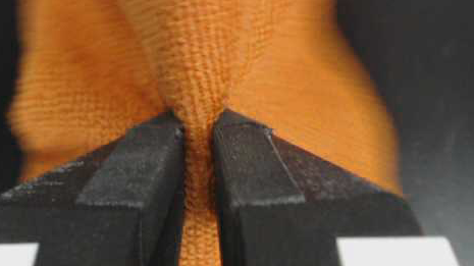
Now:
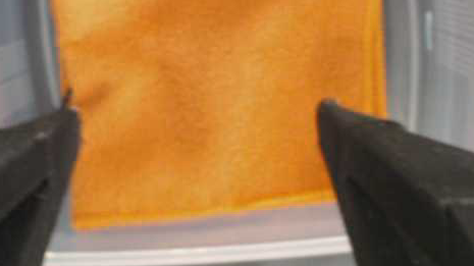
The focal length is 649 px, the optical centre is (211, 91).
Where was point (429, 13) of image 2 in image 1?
out of view
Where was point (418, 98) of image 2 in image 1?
out of view
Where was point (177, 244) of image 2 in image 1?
out of view
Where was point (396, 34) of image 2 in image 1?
out of view
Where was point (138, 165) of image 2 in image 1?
out of view
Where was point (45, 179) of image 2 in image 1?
on the gripper
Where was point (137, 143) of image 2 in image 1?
out of view
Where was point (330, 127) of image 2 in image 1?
on the gripper
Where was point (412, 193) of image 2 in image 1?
on the gripper
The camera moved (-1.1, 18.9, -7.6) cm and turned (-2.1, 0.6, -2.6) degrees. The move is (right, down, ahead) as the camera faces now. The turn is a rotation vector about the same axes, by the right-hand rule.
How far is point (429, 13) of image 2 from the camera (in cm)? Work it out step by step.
In image 1: out of view, so can't triangulate
Estimated depth ≈ 29.4 cm
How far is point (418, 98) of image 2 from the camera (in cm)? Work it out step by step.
In image 1: out of view, so can't triangulate
Estimated depth ≈ 31.0 cm
